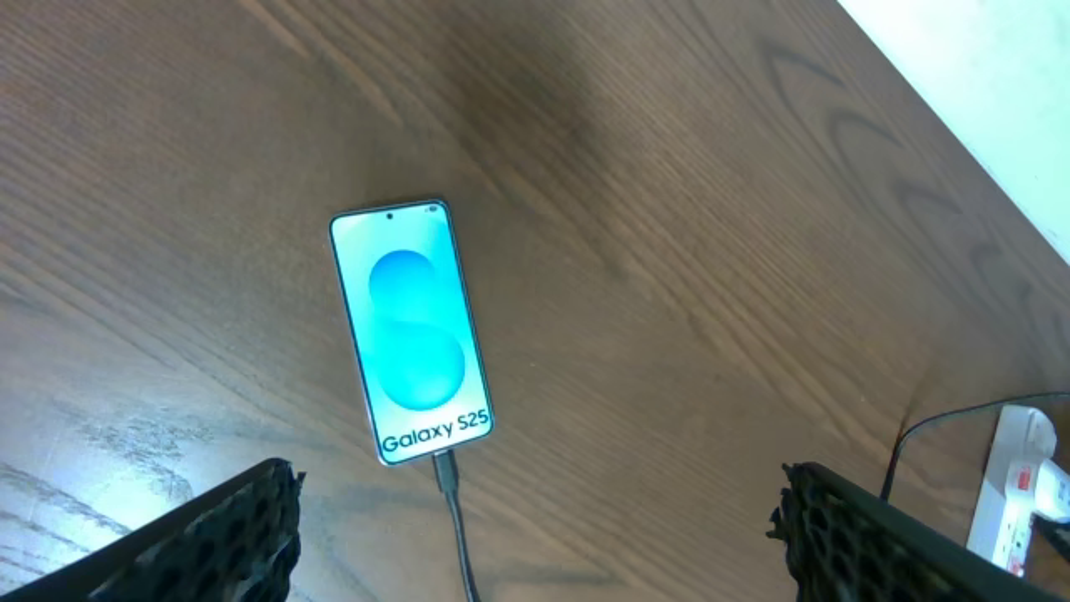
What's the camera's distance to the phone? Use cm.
Roughly 31.1cm
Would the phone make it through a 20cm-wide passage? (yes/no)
Yes
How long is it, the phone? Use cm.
Roughly 14.4cm
